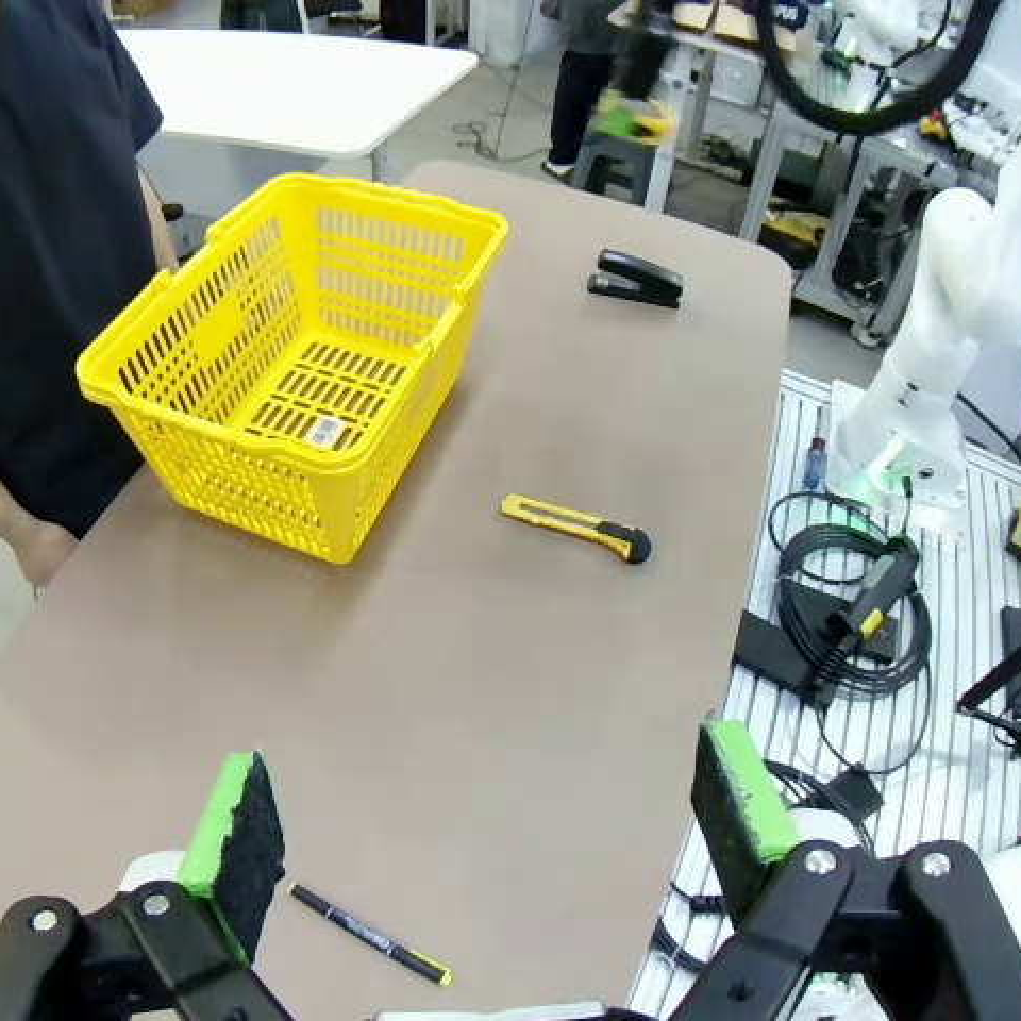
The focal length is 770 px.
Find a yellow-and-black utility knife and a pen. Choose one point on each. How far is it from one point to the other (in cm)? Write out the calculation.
Yellow-and-black utility knife: at (624, 541), depth: about 69.3 cm
Pen: at (403, 956), depth: about 47.9 cm
Offset across the image: about 34.6 cm
Depth offset = 69.3 - 47.9 = 21.4 cm
Distance = sqrt(offset across the image^2 + depth offset^2) = sqrt(34.6^2 + 21.4^2) = 40.7 cm
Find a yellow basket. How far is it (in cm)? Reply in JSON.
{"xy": [279, 373], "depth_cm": 81.5}
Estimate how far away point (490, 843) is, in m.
0.538
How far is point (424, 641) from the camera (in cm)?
63.9
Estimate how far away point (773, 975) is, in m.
0.070
